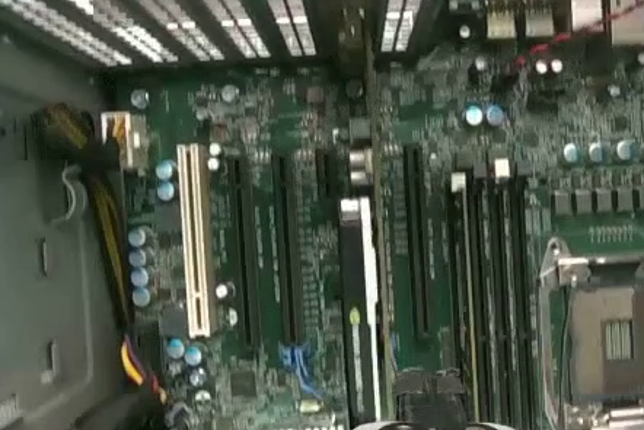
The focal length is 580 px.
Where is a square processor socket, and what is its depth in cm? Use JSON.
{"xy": [618, 319], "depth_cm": 28.0}
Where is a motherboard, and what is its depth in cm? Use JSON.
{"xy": [478, 232], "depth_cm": 27.4}
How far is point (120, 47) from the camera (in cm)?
23.1
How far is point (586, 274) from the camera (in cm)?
27.8
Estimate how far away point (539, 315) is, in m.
0.28
